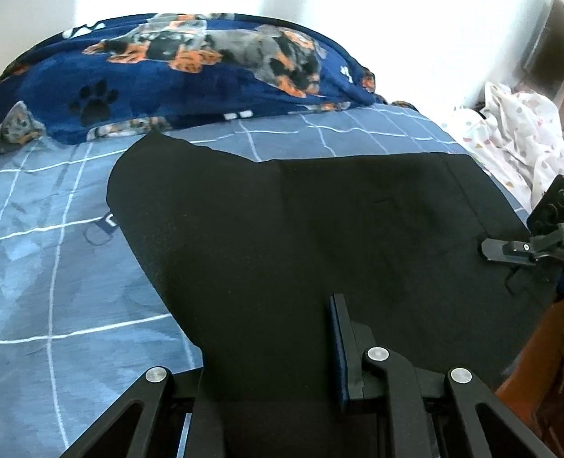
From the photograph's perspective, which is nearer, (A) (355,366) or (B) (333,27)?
(A) (355,366)

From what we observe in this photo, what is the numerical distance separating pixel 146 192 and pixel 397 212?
16.8 centimetres

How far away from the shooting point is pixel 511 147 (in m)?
0.755

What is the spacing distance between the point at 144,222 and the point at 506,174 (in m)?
0.998

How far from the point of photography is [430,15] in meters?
0.546

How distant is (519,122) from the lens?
2.327 ft

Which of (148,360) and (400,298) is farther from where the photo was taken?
(148,360)

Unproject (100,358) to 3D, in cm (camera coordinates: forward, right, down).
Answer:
(15.9, -14.0, 9.7)

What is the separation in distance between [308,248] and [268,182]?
5.4 centimetres

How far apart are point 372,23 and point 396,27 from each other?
8.7cm

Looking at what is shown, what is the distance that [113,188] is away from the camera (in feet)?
0.464

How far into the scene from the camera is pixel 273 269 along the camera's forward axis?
0.136 m

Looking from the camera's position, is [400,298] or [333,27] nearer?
[400,298]

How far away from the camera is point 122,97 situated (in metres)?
0.308

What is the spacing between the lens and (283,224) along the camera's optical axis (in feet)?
0.522

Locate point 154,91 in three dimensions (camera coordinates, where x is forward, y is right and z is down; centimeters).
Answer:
(32.6, -18.5, -19.3)

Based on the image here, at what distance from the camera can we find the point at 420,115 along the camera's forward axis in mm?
676

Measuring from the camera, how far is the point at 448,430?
0.161 ft

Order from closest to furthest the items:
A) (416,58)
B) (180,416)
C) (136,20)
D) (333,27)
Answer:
(180,416)
(136,20)
(333,27)
(416,58)

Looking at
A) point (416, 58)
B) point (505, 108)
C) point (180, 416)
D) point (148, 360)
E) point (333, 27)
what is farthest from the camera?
point (505, 108)

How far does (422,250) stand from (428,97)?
2.989ft

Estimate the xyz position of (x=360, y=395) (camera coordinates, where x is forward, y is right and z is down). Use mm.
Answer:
(66, 21, 47)

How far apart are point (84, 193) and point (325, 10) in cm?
60.8
